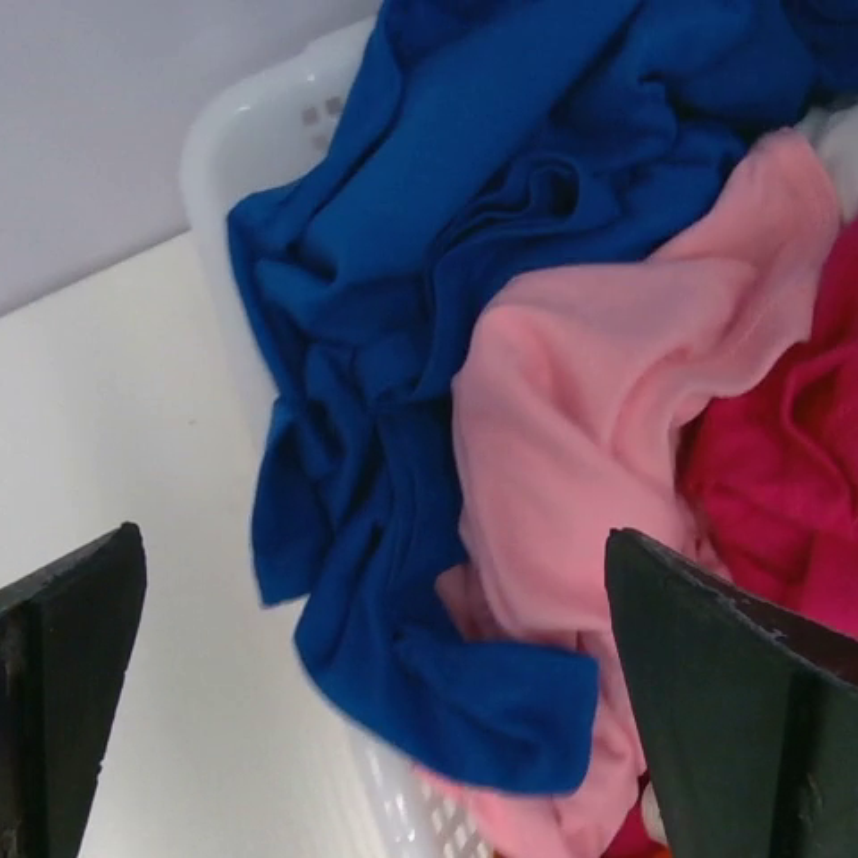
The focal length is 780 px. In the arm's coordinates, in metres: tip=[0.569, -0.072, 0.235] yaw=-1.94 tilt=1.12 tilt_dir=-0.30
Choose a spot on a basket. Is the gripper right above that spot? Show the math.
Basket: pixel (235, 134)
Going straight down, the gripper lands at: (425, 576)
Offset right in the image ≈ -0.069 m
Offset up in the image ≈ 0.163 m
Image right, in the arm's axes = (cos(yaw), sin(yaw)) = (cos(-1.94), sin(-1.94)) = (-0.361, -0.933)
Image up, in the arm's axes = (-sin(yaw), cos(yaw)) = (0.933, -0.361)
Move = offset right * image right + offset up * image up = -0.069 * (-0.361, -0.933) + 0.163 * (0.933, -0.361) = (0.177, 0.006) m
Goal = tip + move = (0.569, -0.072) + (0.177, 0.006) = (0.746, -0.066) m
Length of the move = sqrt(0.177^2 + 0.006^2) = 0.177 m
Lined up (within 0.02 m)? 0.177 >= 0.02, so no
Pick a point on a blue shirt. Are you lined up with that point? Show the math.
Blue shirt: pixel (494, 161)
Going straight down, the gripper lands at: (425, 576)
Offset right in the image ≈ 0.026 m
Offset up in the image ≈ 0.129 m
Image right, in the arm's axes = (cos(yaw), sin(yaw)) = (cos(-1.94), sin(-1.94)) = (-0.361, -0.933)
Image up, in the arm's axes = (-sin(yaw), cos(yaw)) = (0.933, -0.361)
Move = offset right * image right + offset up * image up = 0.026 * (-0.361, -0.933) + 0.129 * (0.933, -0.361) = (0.111, -0.071) m
Goal = tip + move = (0.569, -0.072) + (0.111, -0.071) = (0.680, -0.143) m
Length of the move = sqrt(0.111^2 + (-0.071)^2) = 0.132 m
Lined up (within 0.02 m)? 0.132 >= 0.02, so no
